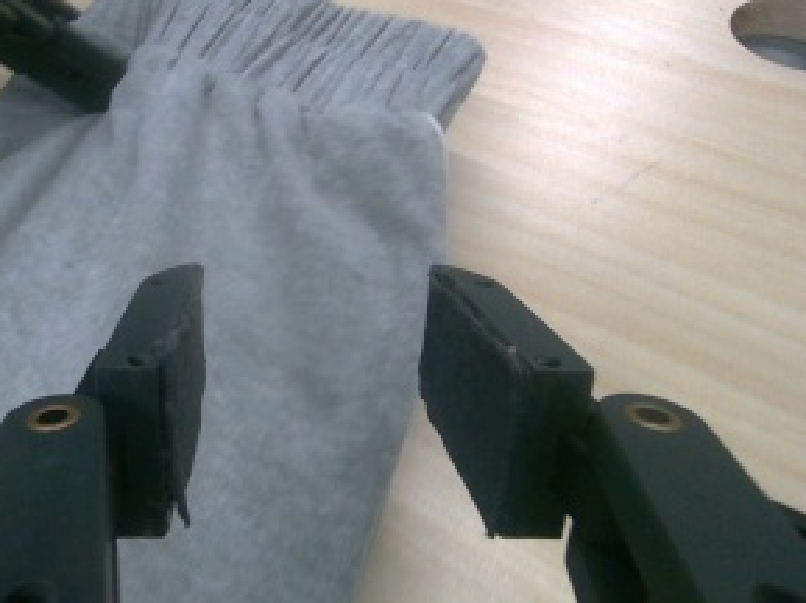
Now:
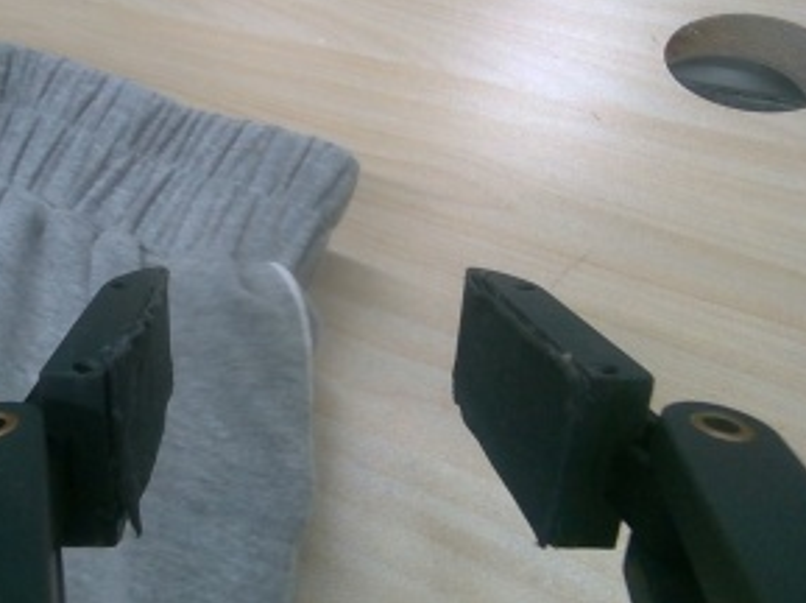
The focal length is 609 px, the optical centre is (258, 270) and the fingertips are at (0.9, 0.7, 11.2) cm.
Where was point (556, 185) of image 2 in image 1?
[631, 112]
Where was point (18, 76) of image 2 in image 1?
out of view
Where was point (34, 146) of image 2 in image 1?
[205, 26]
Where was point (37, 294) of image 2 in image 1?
[206, 136]
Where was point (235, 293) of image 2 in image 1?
[395, 125]
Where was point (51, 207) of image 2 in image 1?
[220, 72]
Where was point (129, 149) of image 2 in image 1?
[290, 32]
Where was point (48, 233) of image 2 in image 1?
[217, 90]
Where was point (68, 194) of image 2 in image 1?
[236, 62]
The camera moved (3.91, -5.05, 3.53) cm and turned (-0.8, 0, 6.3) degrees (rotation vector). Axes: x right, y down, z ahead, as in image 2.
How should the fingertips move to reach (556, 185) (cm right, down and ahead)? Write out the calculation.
Match in image 1: (631, 112)
Lens distortion: small
With the camera's turn undone = (631, 112) rotated by (0.8, 0, -6.3) degrees = (612, 63)
Parallax in y = 63 - 185 = -122 px
Pixels from centre = 63 - 270 = -207 px
Depth = (focal length * move down - pixels from centre * move ahead) / parallax = (609 * (-5.05) - (-207) * 3.53) / (-122) = (-3075.45 - (-730.71)) / (-122) = -2344.74 / (-122) = 19.2 cm
Right of the camera = (x - centre x) * depth / focal length = (556 - 258) * 19.2 / 609 = 9.4 cm
Down from the camera = (y - centre y) * depth / focal length = (185 - 270) * 19.2 / 609 = -2.7 cm
From the fingertips = (right, down, depth) - fingertips = (9.4, -2.7, 19.2) - (0.9, 0.7, 11.2) = (8.5, -3.4, 8.0) cm
Between the fingers? no
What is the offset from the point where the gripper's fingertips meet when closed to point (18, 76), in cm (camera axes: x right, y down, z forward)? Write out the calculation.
Match in image 1: out of view, so can't triangulate
Depth ≈ 19.5 cm
Right of the camera = (x - centre x) * depth / focal length = (18 - 258) * 19.5 / 609 = -7.7 cm
Down from the camera = (y - centre y) * depth / focal length = (76 - 270) * 19.5 / 609 = -6.2 cm
From the fingertips = (right, down, depth) - fingertips = (-7.7, -6.2, 19.5) - (0.9, 0.7, 11.2) = (-8.6, -6.9, 8.3) cm
Between the fingers? no
